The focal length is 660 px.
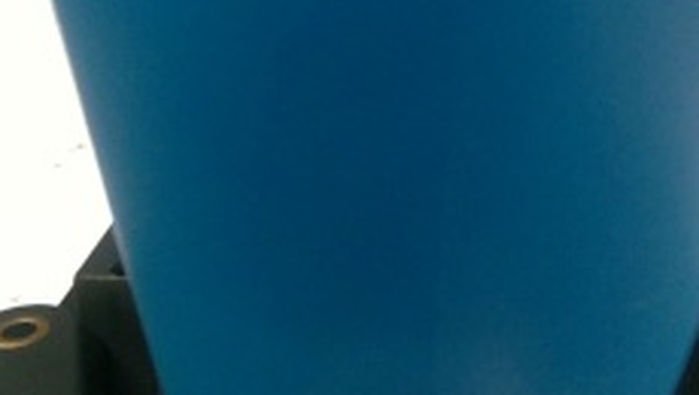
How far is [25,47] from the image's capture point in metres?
0.311

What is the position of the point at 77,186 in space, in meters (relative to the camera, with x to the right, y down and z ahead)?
(-0.097, -0.004, 0.231)

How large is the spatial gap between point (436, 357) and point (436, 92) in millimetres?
24

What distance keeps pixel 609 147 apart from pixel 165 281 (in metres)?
0.039

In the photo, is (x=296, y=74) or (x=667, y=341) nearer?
(x=296, y=74)

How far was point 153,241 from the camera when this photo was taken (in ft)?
0.189

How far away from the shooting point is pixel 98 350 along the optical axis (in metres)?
0.077

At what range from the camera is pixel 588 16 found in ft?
0.131

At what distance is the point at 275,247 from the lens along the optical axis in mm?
52

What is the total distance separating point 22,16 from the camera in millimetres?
336

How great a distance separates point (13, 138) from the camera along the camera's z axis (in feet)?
0.833

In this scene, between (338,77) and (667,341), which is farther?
(667,341)

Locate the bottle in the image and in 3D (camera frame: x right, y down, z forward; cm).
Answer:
(439, 141), at (0.6, -0.4, 4.5)

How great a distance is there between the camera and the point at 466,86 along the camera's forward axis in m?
0.042

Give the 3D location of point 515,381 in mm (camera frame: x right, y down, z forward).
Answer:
(14, 16, 59)

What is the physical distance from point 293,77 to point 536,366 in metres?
0.033

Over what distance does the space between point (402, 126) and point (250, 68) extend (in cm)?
1.1
